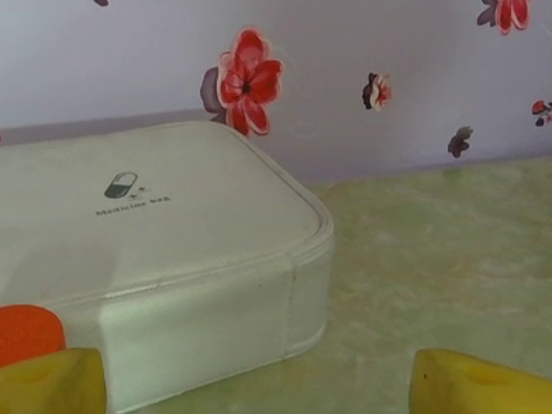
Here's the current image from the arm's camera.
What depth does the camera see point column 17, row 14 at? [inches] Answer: Around 18.5 in.
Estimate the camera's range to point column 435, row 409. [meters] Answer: That's 0.087 m.
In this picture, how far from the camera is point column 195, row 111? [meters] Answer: Looks like 0.568 m.
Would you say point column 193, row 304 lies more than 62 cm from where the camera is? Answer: No.
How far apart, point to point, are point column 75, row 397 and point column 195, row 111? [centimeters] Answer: 50.6 cm
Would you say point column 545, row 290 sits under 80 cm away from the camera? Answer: Yes.
